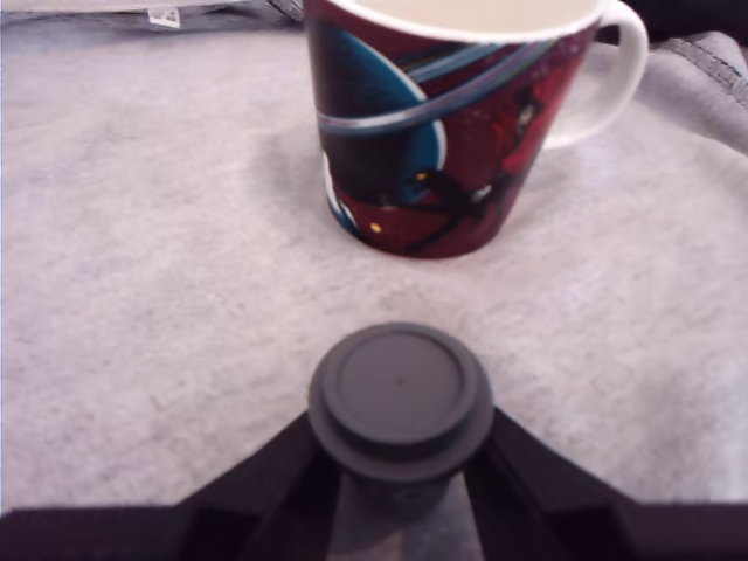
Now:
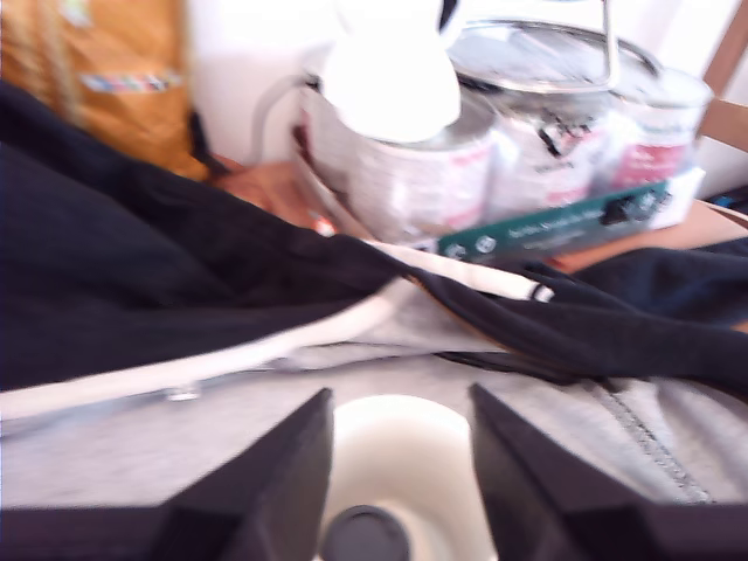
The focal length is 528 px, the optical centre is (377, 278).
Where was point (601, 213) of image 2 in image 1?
out of view
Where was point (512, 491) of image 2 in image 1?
on the gripper
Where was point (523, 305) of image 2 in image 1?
out of view
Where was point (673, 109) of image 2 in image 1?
out of view
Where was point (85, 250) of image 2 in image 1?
out of view
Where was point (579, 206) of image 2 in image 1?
out of view
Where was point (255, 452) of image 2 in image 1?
on the gripper
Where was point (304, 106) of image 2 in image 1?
out of view
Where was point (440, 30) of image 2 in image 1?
out of view
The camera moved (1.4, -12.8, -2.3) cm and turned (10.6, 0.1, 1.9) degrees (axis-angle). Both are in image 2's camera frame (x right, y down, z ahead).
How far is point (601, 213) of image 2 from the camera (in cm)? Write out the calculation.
Same point in image 1: out of view, so can't triangulate
Estimated depth ≈ 42.7 cm
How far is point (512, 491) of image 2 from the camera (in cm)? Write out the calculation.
Same point in image 1: it moves with the camera, so can't triangulate
Estimated depth ≈ 9.6 cm
